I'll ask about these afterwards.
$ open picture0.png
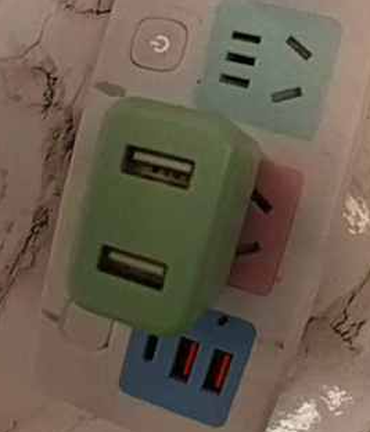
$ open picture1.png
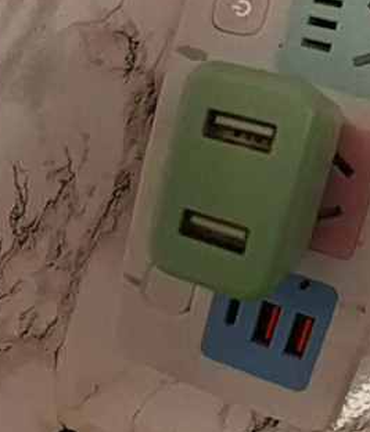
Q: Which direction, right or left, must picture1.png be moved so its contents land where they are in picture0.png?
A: left
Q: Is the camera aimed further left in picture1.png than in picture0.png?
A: yes
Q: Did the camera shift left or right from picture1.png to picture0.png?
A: right
